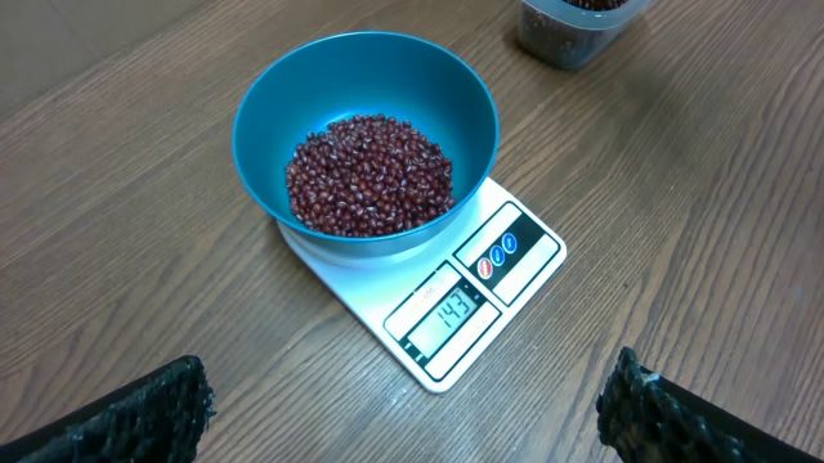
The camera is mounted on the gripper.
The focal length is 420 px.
the bowl at (358, 72) approach depth from fingertips: 271 mm
the bowl at (358, 72) side-to-side offset from the jaws: 43 mm left
the display at (456, 308) lateral offset from the jaws: 30 mm right
forward distance from the gripper tips along the tool axis to the display at (456, 308): 171 mm
